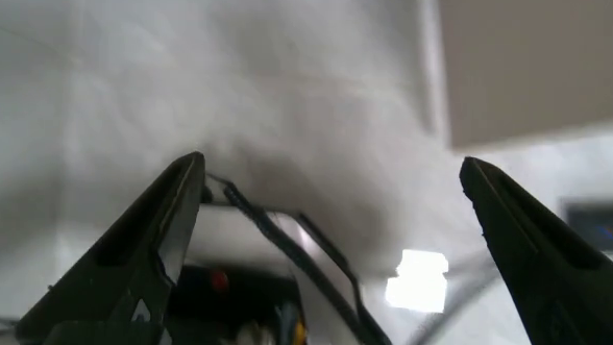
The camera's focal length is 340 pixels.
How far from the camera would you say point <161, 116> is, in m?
0.834
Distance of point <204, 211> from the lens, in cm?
55.5
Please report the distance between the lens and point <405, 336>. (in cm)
74.9
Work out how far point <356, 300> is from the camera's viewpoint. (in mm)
567
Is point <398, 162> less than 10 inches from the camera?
no
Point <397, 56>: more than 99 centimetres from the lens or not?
no
